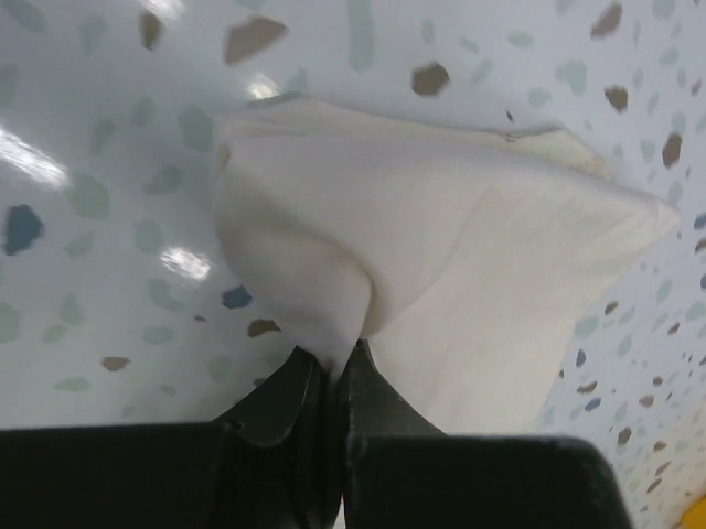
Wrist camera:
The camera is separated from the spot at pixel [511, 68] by 0.207 m.
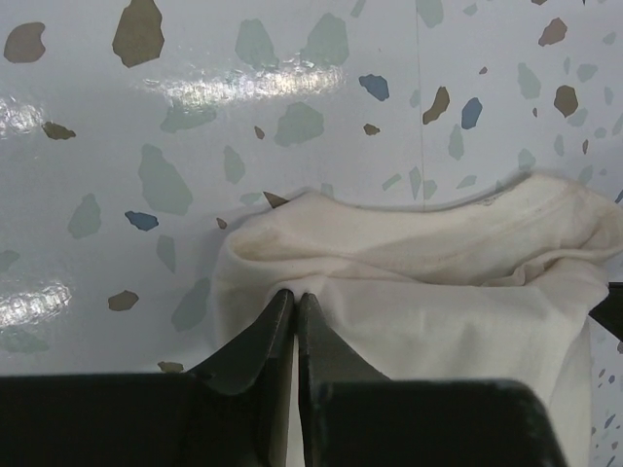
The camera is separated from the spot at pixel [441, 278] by 0.198 m.
